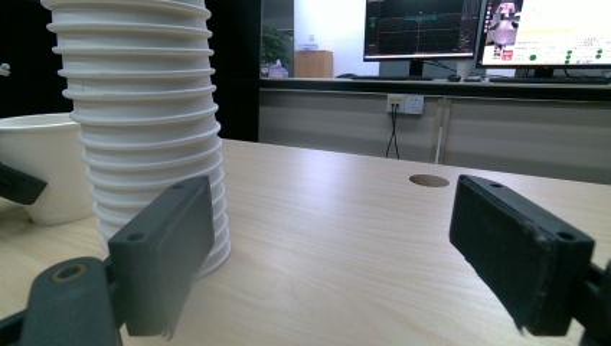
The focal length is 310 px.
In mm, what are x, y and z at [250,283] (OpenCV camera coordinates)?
(-37, 74, 210)

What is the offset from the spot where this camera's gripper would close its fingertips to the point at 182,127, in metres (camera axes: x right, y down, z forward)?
(-0.081, -0.033, 0.072)

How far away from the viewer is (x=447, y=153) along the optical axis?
1.504m

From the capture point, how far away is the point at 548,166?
1.338m

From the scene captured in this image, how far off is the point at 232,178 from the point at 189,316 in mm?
249

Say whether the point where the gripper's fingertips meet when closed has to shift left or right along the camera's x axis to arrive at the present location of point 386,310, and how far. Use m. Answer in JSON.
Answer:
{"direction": "right", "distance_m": 0.040}

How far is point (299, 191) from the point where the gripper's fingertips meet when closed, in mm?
264

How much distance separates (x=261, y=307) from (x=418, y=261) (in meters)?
0.121

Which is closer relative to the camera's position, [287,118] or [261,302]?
[261,302]

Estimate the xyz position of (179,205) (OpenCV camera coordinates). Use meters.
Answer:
(-0.033, 0.009, 0.081)

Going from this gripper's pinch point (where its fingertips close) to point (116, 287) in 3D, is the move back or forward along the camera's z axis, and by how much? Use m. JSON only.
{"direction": "back", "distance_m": 0.046}

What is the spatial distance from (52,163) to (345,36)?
7.789 feet

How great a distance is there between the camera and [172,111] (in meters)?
0.179

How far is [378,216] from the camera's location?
0.307 m

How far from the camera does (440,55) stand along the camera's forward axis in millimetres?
1578

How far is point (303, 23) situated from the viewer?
2.452m

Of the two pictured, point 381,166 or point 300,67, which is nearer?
point 381,166

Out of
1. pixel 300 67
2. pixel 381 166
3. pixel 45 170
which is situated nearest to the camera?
pixel 45 170

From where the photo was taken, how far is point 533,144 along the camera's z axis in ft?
4.404

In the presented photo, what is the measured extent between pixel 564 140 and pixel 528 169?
0.171 m

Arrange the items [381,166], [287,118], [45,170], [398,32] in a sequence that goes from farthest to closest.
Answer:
[287,118], [398,32], [381,166], [45,170]

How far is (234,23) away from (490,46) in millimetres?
1207

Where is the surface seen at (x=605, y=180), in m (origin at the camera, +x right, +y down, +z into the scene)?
(1.223, 0.034, 1.265)

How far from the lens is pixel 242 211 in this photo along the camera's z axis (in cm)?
31.9

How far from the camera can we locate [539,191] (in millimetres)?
387

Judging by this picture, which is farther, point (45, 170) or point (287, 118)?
point (287, 118)

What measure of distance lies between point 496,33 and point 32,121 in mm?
1730
